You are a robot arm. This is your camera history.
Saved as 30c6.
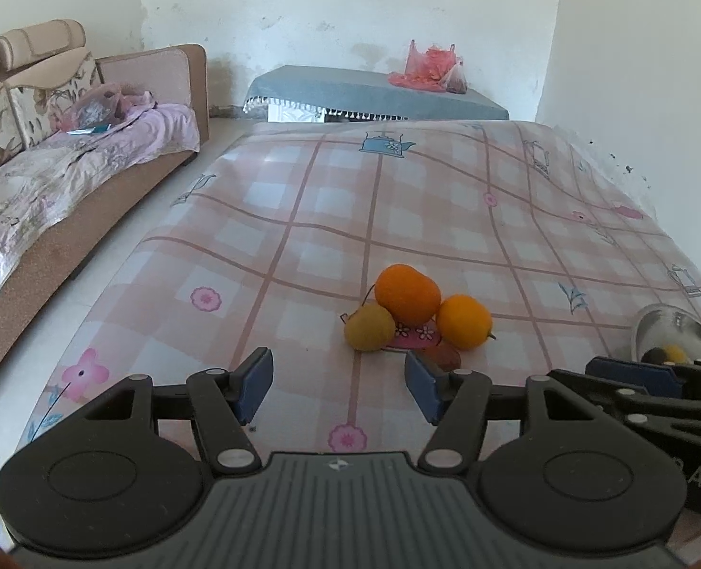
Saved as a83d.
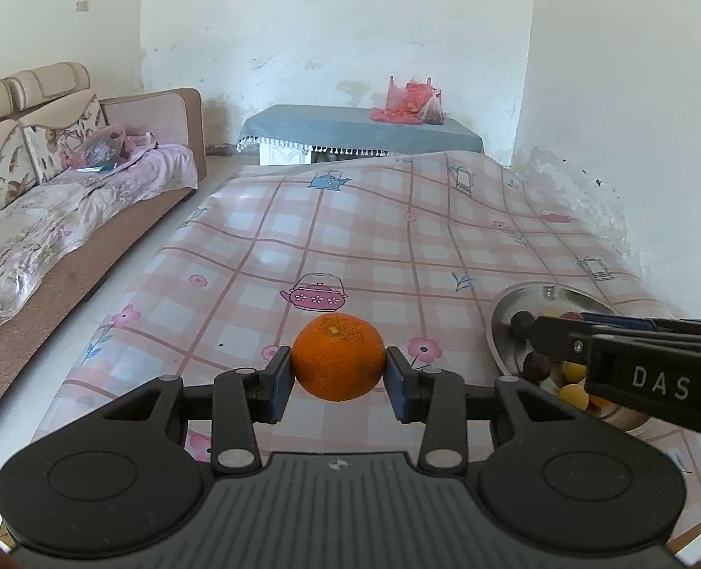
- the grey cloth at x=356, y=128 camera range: 1.64 meters
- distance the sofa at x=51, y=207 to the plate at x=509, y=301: 1.34 meters
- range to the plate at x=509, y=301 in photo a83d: 0.32 meters
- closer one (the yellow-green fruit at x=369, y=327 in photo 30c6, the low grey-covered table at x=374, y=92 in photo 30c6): the yellow-green fruit
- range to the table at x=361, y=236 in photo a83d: 0.44 meters
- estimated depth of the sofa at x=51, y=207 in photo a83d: 0.88 meters
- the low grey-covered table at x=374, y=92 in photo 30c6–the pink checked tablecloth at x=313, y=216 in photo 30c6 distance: 1.44 meters
